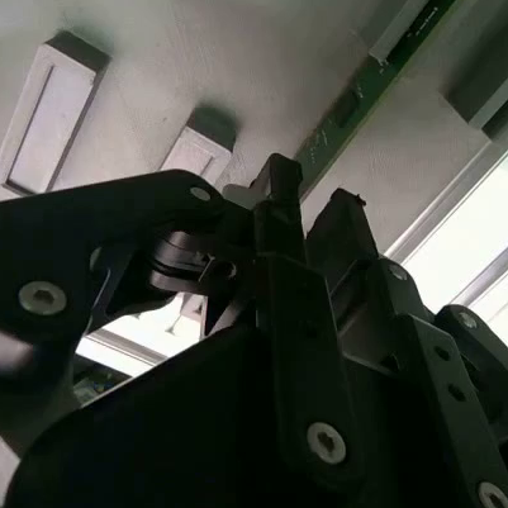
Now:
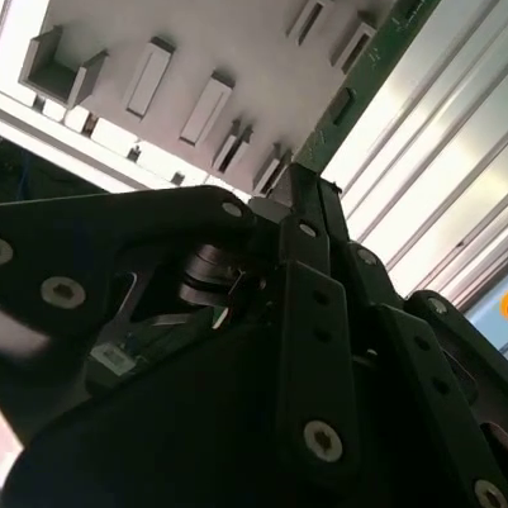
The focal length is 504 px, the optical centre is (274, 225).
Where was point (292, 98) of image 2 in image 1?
[359, 170]
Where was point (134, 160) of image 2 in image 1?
hidden
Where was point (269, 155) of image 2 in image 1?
hidden
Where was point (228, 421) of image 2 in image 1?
on the gripper
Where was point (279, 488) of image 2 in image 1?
on the gripper
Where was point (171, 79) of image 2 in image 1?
[107, 132]
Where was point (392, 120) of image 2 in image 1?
out of view
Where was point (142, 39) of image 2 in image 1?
[37, 49]
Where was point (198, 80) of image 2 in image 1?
[163, 135]
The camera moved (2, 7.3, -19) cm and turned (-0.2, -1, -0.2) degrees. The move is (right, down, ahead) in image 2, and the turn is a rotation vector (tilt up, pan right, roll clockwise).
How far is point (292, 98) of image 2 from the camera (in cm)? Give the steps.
Match in image 1: (359, 170)
Lens distortion: small
Corrected for the turn = (359, 170) rotated by (0.2, 1, 0.2) degrees = (368, 168)
Disparity in x = 368 - 292 = 76 px
Pixels from centre = 368 - 274 = 94 px
Depth = (focal length · move right - pixels from centre · move ahead) / disparity = (504 · 2 - 94 · (-19)) / 76 = (1008 - (-1786)) / 76 = 2794 / 76 = 36.8 cm
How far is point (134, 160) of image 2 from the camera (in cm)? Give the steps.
Match in image 1: hidden, so can't triangulate
Estimated depth ≈ 40.8 cm
